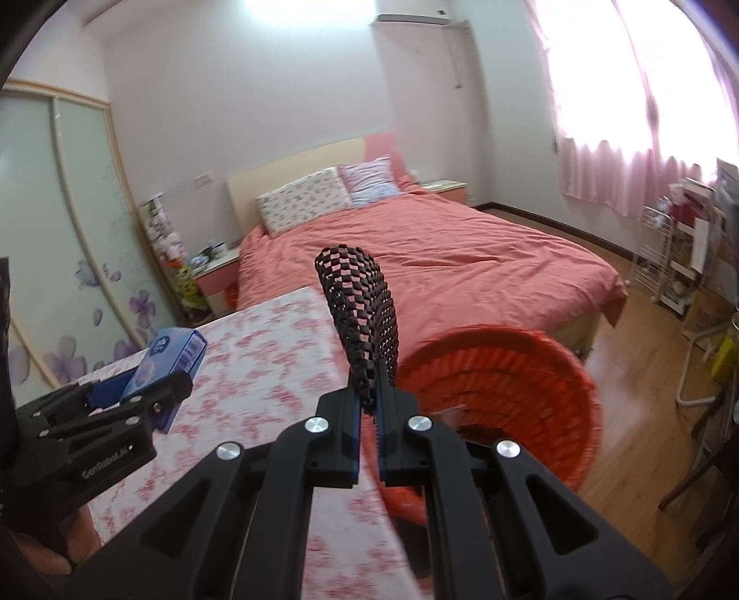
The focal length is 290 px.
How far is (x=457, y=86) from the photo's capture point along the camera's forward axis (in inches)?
87.52

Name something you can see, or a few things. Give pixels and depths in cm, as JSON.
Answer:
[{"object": "red woven-plastic basket", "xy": [517, 393], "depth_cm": 38.2}]

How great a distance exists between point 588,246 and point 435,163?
5.474ft

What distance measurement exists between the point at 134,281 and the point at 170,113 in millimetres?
1415

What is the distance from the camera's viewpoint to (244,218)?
2080 mm

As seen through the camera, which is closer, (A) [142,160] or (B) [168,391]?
(B) [168,391]

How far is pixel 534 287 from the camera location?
0.809m

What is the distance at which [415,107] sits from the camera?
2.228 meters

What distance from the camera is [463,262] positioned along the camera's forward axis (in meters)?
1.091

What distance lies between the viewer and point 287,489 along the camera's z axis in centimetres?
5.3

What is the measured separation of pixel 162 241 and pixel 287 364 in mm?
2172

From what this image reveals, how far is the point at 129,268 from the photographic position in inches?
60.91

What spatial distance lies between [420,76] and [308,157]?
4.681 ft

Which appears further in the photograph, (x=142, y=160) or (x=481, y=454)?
(x=142, y=160)

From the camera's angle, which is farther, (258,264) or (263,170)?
(263,170)

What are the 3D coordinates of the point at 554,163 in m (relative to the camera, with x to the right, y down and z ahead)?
(1.690, -1.249, 1.931)

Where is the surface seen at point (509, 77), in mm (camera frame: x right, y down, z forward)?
(1372, -2181, 1844)

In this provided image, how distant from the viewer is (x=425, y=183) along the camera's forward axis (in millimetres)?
2541
